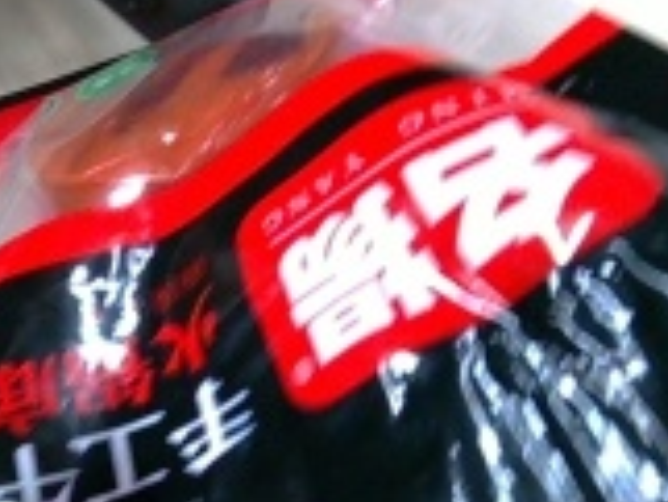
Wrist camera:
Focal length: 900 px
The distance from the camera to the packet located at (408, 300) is 9 cm.
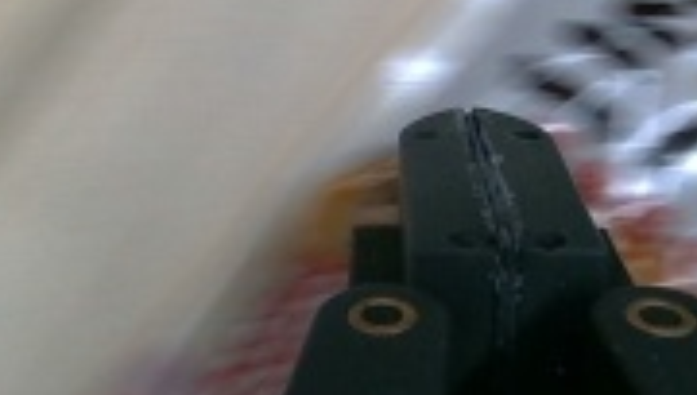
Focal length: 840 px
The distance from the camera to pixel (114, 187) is 13 cm.
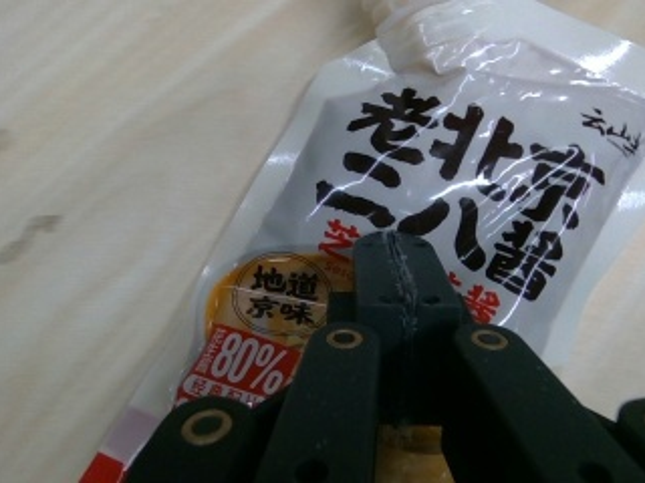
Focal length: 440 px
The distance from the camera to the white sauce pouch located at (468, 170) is 10 cm.
